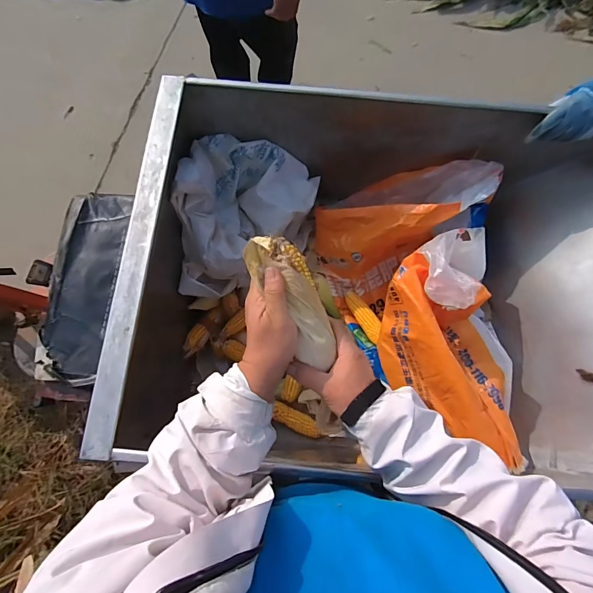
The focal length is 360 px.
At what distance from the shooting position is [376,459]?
40.3cm

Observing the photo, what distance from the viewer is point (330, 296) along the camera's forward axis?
3.210 ft

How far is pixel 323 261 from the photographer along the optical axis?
3.337 feet

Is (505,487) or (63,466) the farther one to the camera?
(63,466)

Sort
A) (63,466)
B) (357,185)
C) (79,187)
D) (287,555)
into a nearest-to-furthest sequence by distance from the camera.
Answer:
(287,555) → (357,185) → (63,466) → (79,187)

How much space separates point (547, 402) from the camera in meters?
0.793

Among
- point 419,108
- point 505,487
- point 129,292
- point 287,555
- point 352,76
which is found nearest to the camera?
point 287,555

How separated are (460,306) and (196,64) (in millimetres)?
2181

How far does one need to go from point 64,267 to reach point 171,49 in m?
1.858

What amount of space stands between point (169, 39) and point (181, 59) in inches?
8.46

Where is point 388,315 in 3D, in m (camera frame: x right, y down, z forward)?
(0.198, 0.042, 0.770)

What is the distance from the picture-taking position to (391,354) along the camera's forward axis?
76.9 centimetres

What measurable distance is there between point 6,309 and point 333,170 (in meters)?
1.261

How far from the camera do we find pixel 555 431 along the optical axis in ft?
2.530

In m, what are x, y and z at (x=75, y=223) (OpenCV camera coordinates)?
(-0.604, -0.200, 0.969)

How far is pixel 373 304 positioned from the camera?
3.301 feet

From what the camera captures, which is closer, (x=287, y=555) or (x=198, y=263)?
(x=287, y=555)

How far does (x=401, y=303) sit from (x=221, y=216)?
0.524 meters

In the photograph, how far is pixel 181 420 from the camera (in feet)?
1.259

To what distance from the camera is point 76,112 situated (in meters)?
2.016

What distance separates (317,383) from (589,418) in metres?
0.670

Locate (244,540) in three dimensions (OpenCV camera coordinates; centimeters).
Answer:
(-3.3, 15.6, 22.7)

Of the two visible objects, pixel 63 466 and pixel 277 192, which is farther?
pixel 63 466
